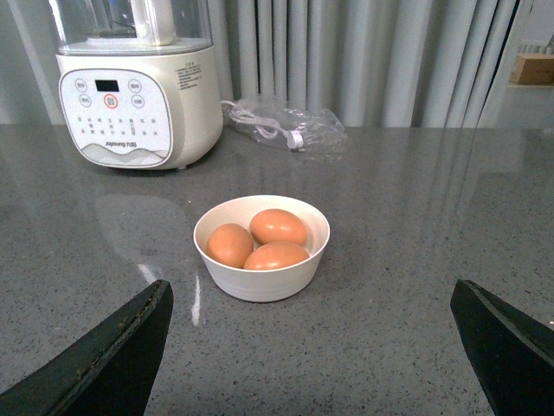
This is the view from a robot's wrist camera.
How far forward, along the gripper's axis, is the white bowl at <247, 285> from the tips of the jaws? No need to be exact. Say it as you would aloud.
Five inches.

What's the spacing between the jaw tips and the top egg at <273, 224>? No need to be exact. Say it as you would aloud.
Nine inches.

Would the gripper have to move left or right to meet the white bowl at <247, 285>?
Left.

